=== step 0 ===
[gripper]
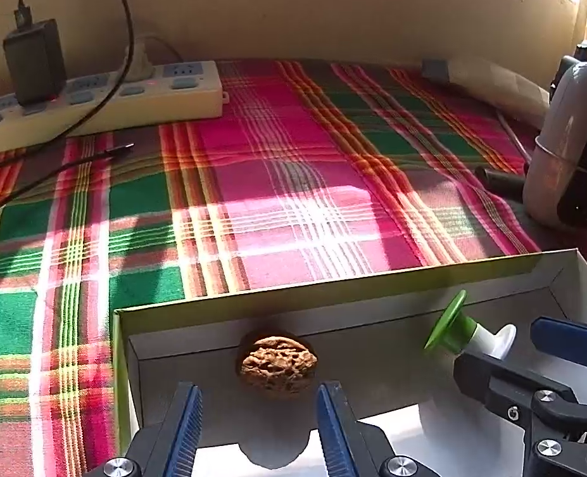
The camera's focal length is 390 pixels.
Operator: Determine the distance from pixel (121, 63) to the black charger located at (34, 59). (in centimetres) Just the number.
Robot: 13.5
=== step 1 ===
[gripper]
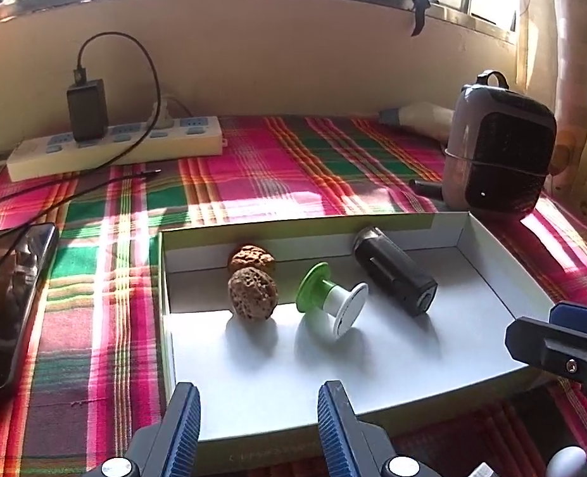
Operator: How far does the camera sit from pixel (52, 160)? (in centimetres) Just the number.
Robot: 37.2
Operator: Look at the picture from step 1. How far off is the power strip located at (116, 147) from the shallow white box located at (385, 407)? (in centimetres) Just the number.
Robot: 37.8
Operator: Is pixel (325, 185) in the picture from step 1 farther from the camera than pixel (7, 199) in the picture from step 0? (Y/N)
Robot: Y
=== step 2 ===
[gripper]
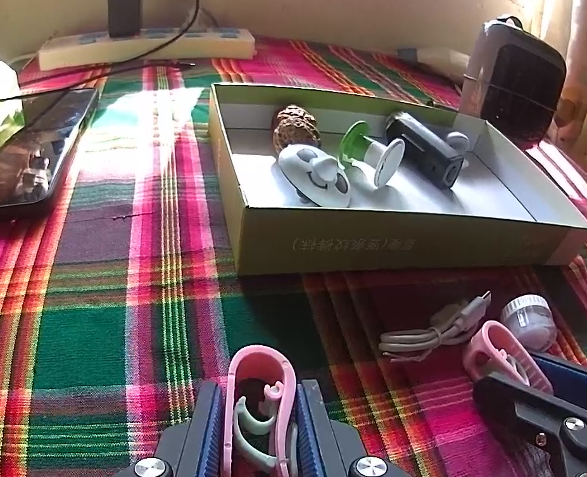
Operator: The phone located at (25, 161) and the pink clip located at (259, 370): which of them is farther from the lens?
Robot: phone
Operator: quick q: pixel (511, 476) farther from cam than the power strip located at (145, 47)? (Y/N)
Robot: N
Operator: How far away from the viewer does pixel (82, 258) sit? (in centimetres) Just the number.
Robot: 16.0
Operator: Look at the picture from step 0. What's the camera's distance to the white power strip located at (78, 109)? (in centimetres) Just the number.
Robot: 25.8
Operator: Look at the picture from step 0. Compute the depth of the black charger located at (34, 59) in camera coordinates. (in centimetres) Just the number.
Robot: 23.3
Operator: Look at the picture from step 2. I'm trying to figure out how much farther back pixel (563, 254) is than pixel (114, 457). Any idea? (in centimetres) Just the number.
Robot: 12.1
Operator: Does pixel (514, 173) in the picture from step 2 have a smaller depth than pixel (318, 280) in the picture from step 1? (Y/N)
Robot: N
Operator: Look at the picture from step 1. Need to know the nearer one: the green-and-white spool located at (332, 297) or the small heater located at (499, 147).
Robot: green-and-white spool
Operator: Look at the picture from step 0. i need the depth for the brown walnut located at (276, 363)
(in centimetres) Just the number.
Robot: 12.8
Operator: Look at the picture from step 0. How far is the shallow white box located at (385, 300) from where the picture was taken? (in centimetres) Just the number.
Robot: 16.1
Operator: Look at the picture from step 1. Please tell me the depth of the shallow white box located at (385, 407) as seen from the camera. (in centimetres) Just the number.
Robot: 14.6
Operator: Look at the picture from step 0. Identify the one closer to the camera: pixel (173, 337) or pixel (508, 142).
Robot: pixel (173, 337)
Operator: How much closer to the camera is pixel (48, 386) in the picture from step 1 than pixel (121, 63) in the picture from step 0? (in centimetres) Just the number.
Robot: 18.8
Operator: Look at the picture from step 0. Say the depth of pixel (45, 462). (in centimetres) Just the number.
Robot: 10.8
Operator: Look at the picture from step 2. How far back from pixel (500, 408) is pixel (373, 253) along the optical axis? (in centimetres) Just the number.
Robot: 4.9
